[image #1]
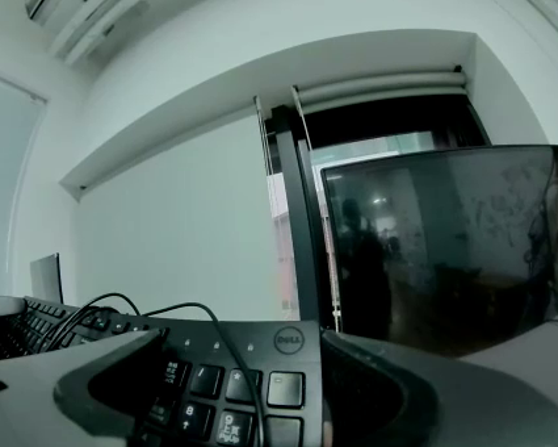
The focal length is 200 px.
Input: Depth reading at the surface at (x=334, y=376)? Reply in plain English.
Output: Around 0.084 m.
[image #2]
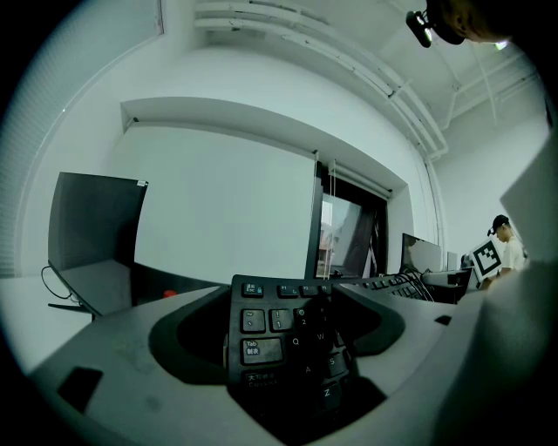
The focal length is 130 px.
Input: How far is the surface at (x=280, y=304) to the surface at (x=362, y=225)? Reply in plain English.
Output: The distance is about 1.219 m.
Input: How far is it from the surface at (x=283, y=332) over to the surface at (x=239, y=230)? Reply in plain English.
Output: Just about 0.512 m.
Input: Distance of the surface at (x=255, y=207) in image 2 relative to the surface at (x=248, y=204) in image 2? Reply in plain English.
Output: I'd say 0.039 m.
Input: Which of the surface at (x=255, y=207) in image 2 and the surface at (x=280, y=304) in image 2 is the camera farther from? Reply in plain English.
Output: It's the surface at (x=255, y=207) in image 2.
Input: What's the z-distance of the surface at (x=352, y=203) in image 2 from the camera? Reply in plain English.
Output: 1.035 m.
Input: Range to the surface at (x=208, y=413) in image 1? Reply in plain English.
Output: Estimated at 0.065 m.
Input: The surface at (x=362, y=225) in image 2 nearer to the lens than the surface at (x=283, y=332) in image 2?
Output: no
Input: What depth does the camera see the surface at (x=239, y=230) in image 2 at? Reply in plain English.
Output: Estimated at 0.550 m.
